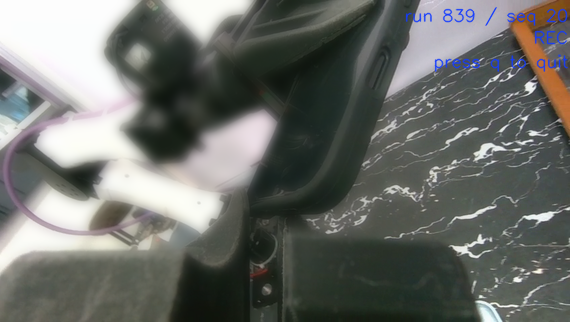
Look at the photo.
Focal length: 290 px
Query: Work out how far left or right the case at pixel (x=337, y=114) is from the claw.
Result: 2.9cm to the right
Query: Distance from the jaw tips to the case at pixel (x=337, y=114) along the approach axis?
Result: 0.8cm
